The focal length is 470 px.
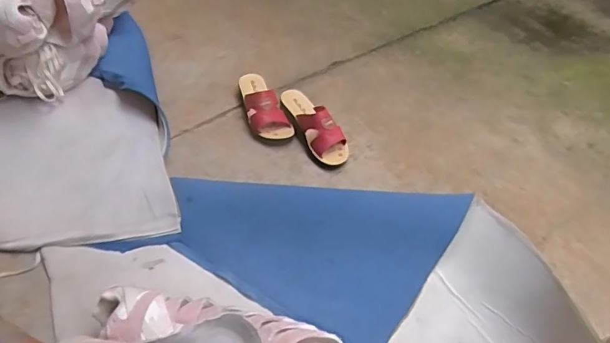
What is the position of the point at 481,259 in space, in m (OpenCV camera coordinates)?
(0.318, 0.158, 0.852)

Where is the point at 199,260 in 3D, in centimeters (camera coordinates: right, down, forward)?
(-19.1, 16.2, 86.0)

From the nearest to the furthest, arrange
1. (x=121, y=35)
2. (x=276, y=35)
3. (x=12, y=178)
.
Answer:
(x=12, y=178), (x=121, y=35), (x=276, y=35)

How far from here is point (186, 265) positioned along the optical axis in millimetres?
850

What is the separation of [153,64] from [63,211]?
1.527 feet

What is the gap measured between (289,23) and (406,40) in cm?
33.8

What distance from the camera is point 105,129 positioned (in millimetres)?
1002

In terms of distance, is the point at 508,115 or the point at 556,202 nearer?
the point at 556,202

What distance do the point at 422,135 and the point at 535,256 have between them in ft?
1.265

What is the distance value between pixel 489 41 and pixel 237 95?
30.10 inches

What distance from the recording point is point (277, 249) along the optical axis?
0.855 meters

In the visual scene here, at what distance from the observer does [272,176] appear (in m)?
1.003

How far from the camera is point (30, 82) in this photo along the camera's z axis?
3.347ft

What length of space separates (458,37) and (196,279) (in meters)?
1.018

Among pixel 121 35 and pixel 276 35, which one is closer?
pixel 121 35

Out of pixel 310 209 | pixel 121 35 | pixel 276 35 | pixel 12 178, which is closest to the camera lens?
pixel 310 209

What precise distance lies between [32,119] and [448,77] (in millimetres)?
1014

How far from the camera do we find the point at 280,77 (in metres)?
1.198

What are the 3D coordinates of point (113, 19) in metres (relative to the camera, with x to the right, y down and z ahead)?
(-0.465, -0.369, 1.144)

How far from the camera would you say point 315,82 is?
1.196 meters

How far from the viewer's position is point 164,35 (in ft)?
4.160

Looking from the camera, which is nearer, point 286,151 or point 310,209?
point 310,209

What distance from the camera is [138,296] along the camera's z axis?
67.2cm
